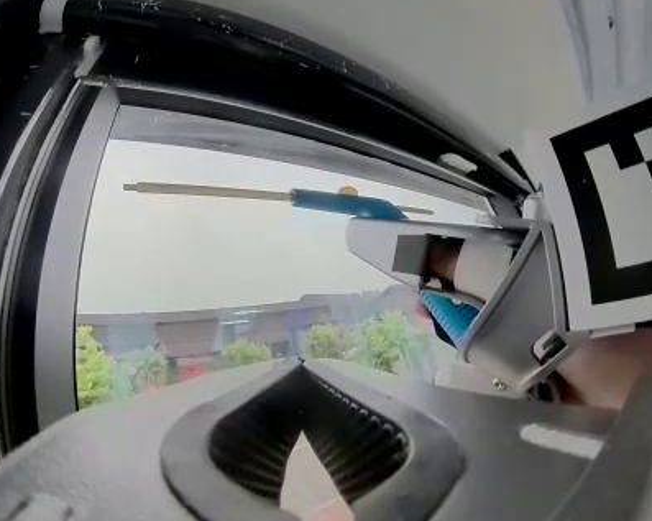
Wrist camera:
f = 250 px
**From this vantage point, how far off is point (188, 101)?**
roughly 0.173 m

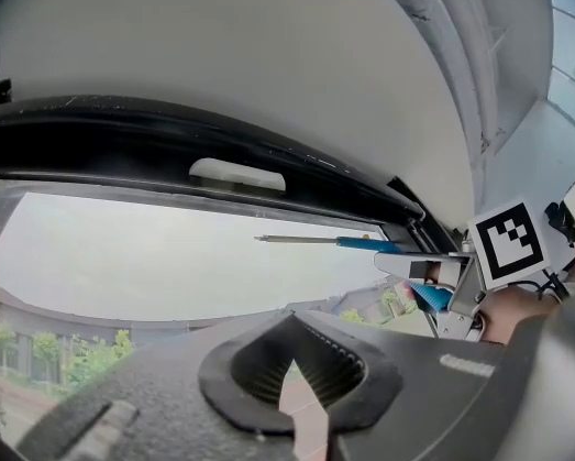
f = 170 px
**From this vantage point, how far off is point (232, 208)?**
roughly 0.213 m

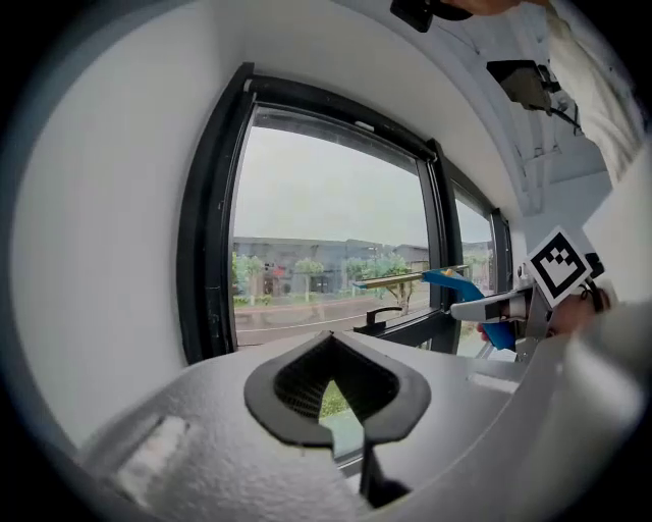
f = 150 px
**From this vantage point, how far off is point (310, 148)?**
roughly 0.453 m

